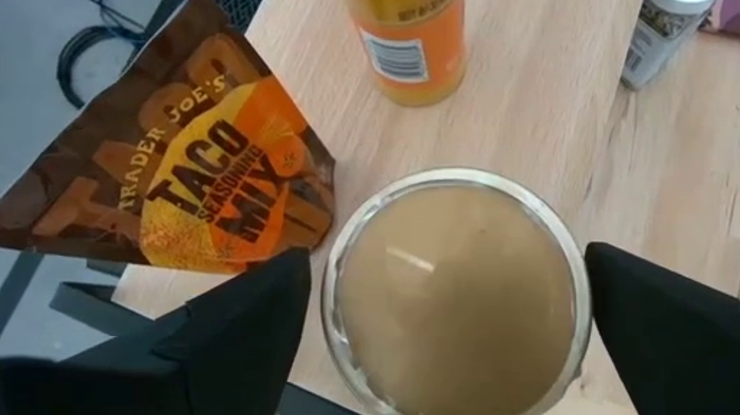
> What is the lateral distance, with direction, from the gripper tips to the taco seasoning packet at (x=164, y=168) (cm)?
8.5 left
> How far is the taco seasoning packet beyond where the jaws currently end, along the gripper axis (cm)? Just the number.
3.7
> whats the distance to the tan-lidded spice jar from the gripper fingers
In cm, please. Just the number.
1.5
